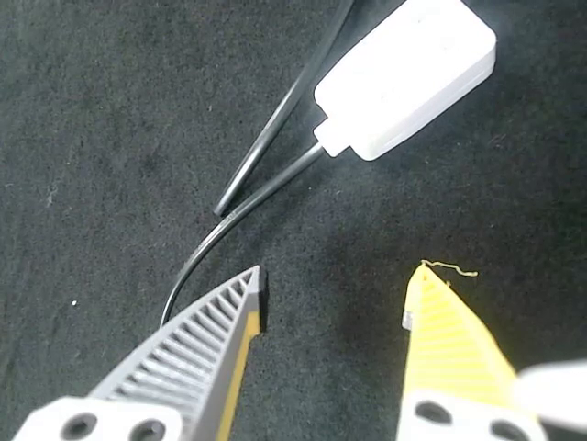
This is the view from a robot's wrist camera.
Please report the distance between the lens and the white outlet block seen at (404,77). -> Roughly 12.2 cm
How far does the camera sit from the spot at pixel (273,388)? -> Roughly 14.5 cm
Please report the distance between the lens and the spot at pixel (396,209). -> Roughly 13.7 cm
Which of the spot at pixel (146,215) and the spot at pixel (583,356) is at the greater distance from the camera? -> The spot at pixel (146,215)
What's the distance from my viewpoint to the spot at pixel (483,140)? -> Roughly 13.0 cm
